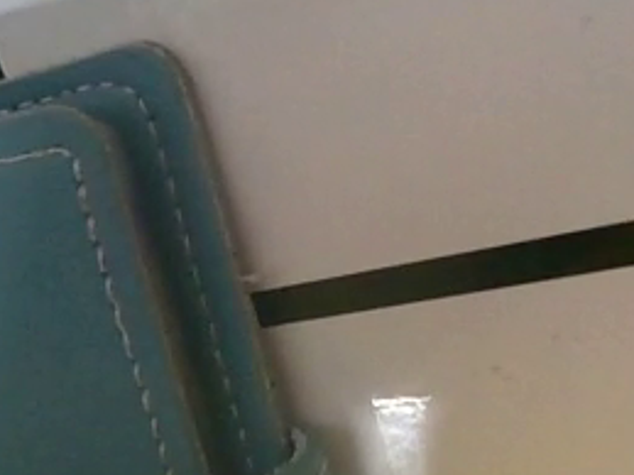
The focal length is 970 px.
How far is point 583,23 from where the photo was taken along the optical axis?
3.06 inches

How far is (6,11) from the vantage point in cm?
9.4

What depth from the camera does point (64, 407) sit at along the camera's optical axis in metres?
0.093

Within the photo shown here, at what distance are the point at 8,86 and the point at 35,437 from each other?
36 mm

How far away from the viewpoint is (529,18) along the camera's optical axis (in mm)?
79

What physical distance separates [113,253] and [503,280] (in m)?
0.035

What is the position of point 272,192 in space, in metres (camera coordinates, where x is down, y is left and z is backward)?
(-0.004, 0.004, -0.092)

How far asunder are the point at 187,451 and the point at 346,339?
0.062 ft

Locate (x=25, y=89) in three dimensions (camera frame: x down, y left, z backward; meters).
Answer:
(-0.015, 0.029, -0.095)

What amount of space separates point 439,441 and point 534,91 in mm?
36

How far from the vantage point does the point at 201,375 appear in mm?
95

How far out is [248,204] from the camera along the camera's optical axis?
9.4 centimetres

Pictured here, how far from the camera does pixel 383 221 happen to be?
90mm

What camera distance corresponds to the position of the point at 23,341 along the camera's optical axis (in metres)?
0.091

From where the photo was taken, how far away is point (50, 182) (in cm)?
8.4

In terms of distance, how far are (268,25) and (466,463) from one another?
0.046 m

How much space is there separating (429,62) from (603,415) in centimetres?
3.5

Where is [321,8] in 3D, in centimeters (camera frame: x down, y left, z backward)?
(-2.0, 0.0, -8.4)
